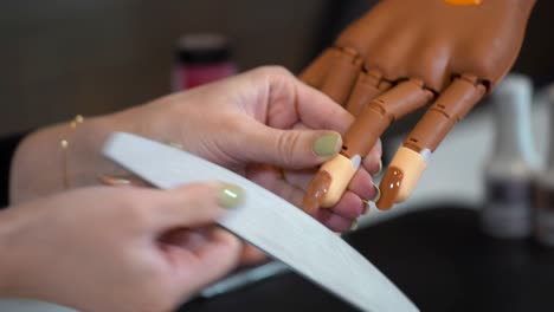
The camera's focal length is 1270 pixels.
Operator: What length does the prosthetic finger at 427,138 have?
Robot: 7.8 centimeters
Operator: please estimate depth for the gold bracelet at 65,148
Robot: 72.6 centimeters
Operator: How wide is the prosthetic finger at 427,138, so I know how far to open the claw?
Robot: 1.4 centimeters
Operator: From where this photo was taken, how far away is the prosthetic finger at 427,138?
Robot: 61.1 centimeters
